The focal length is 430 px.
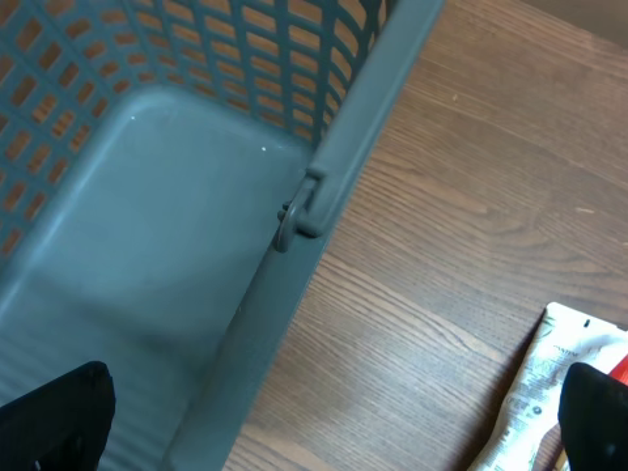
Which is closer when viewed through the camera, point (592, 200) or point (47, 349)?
point (47, 349)

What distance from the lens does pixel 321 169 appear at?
5.43 inches

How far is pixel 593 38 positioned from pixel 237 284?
48.4 cm

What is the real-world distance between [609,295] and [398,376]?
22.1 centimetres

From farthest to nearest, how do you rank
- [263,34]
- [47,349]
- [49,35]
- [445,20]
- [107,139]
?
[445,20] → [107,139] → [47,349] → [49,35] → [263,34]

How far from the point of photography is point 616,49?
468mm

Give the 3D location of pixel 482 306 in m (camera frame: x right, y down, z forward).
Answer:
(0.161, 0.068, 0.398)

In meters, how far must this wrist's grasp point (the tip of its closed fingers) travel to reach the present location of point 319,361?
0.307

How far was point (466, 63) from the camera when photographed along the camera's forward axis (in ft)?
1.541

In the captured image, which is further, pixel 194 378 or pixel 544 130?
pixel 544 130

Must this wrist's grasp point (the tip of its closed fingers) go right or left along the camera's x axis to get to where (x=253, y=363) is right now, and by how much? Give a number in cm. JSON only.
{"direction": "left", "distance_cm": 2.1}

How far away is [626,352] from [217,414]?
14.22 inches

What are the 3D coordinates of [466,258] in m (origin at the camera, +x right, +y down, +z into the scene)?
(0.150, 0.022, 0.411)

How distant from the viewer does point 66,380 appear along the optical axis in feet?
0.270

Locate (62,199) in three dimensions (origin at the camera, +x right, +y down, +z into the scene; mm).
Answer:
(-233, -33, 403)

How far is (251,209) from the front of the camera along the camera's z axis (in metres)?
0.405

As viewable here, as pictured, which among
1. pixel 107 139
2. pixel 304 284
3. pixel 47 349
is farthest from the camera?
pixel 107 139

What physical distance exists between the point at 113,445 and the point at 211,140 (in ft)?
0.929

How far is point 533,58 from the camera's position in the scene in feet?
1.539

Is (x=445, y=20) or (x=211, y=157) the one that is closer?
(x=211, y=157)

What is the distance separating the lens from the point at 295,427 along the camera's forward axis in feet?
1.237

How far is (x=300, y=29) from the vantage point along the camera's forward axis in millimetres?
295

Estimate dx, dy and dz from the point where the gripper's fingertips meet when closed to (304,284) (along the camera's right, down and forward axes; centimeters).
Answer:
(-0.6, -1.9, 4.1)

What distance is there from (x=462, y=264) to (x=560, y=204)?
123 millimetres

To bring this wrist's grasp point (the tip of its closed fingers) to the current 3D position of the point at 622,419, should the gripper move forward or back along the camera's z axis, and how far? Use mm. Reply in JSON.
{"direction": "back", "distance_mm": 25}

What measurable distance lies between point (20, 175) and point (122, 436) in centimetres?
23.1

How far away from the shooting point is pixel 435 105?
45.7cm
